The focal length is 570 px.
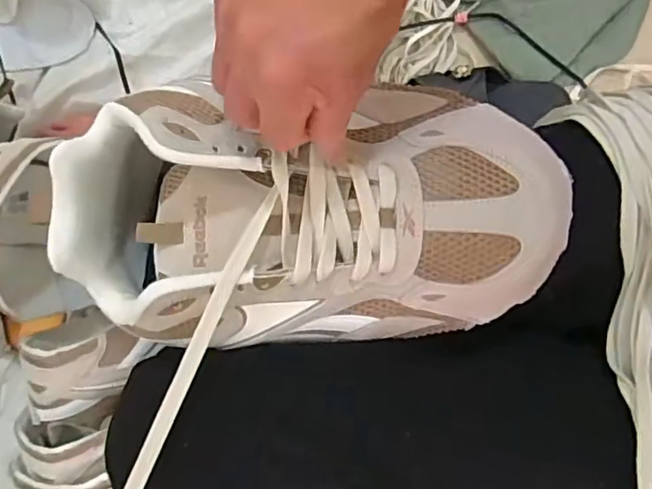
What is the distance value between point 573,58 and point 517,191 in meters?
0.515

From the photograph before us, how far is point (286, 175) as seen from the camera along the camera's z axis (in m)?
0.278

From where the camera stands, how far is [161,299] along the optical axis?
0.860 ft

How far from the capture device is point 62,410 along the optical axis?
19.78 inches

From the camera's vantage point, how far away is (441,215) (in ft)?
0.938

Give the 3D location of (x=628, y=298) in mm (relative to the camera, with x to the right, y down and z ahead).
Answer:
(171, 30, 330)

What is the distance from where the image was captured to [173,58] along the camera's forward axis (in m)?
0.673

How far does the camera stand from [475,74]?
24.46 inches

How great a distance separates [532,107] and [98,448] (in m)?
0.577

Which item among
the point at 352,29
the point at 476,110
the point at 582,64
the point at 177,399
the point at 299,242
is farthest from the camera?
the point at 582,64

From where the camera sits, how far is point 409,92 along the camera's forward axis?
0.323 meters

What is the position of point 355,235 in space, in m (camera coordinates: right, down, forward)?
(0.015, -0.005, 0.289)

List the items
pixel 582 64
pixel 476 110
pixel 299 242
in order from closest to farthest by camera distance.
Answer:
pixel 299 242, pixel 476 110, pixel 582 64

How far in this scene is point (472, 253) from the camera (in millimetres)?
289

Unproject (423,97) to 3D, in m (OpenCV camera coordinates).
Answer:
(0.055, -0.084, 0.319)

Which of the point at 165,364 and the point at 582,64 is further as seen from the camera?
the point at 582,64

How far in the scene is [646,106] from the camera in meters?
0.329

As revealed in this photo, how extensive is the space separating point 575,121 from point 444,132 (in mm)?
95

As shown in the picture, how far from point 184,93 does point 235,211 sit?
7.2 cm

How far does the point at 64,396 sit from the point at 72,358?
0.038m

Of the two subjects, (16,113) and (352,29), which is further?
(16,113)

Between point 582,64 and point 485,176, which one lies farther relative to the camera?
point 582,64

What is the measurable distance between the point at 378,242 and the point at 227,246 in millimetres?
78
